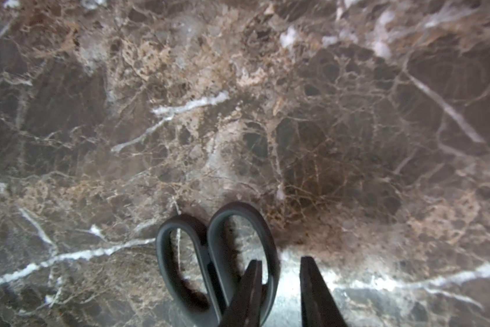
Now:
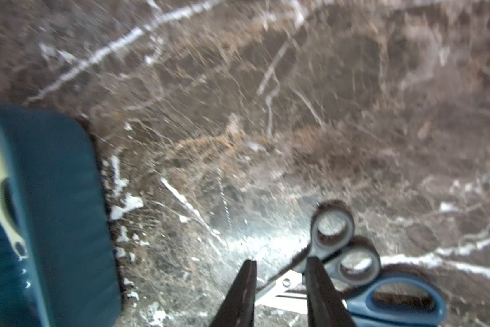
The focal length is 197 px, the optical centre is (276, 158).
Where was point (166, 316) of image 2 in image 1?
out of view
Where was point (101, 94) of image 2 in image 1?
out of view
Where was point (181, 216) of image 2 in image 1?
out of view
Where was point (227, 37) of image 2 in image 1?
[136, 289]
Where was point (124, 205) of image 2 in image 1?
out of view
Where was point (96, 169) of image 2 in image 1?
out of view
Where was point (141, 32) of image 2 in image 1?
[36, 268]
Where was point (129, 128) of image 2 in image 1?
out of view
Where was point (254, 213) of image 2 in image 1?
out of view
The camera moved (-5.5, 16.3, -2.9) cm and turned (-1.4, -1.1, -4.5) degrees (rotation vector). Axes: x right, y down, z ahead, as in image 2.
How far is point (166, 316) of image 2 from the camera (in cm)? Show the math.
Match in image 1: out of view, so can't triangulate
Depth ≈ 20.7 cm
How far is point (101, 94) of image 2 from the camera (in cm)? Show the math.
Match in image 1: out of view, so can't triangulate
Depth ≈ 19.2 cm
